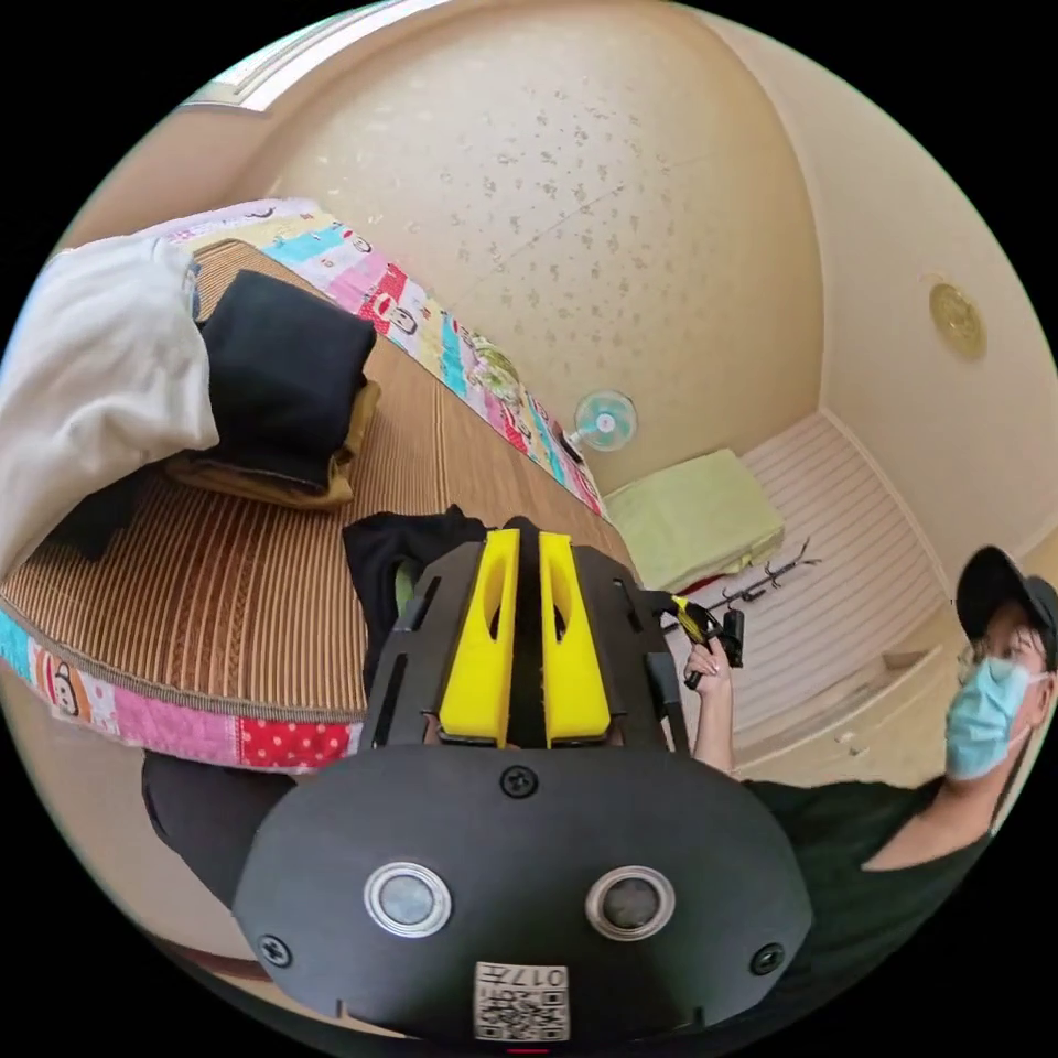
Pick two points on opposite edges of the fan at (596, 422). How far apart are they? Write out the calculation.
True size ≈ 35.6 cm
Edge pixels: (579, 405), (621, 447)
Size in the image = sqrt((621 - 579)^2 + (447 - 405)^2) = 59 px
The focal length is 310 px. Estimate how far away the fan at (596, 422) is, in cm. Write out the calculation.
Distance from the camera = focal length * true size / size in the image = 310 * 35.6 / 59 = 187.1 cm
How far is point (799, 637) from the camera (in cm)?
189.6
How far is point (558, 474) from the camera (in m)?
1.403
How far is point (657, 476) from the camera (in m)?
2.585
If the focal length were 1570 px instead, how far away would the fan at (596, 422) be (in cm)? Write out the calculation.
Distance from the camera = focal length * true size / size in the image = 1570 * 35.6 / 59 = 947.3 cm
